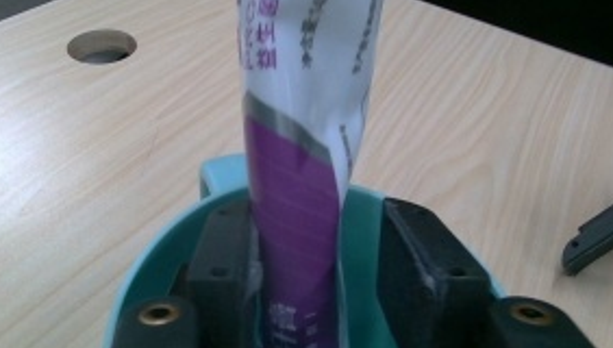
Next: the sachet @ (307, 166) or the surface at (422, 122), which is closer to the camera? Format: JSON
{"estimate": "sachet @ (307, 166)"}
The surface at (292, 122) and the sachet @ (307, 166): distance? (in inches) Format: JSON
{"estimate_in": 0.3}
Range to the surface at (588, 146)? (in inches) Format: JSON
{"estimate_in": 13.0}
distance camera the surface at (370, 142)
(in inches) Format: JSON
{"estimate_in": 11.9}
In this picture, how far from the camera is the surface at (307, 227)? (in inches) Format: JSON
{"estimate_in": 3.4}
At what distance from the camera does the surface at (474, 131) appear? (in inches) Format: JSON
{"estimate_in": 12.8}
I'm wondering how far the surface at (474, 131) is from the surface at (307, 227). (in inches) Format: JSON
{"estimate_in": 10.5}
